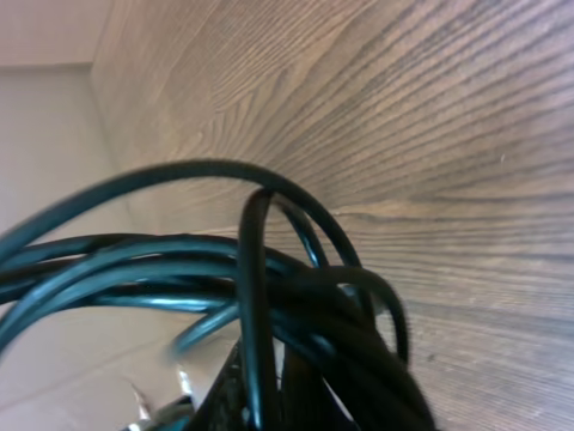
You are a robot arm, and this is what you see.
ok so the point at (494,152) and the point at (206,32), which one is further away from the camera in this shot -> point at (206,32)
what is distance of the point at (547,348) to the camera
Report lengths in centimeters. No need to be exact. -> 21
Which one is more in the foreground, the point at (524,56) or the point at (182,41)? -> point at (524,56)
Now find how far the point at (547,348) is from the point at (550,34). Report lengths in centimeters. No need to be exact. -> 16
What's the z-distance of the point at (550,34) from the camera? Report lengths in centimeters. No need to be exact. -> 17
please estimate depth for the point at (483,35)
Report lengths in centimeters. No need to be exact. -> 19
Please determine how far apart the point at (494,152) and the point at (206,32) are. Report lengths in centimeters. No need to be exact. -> 31
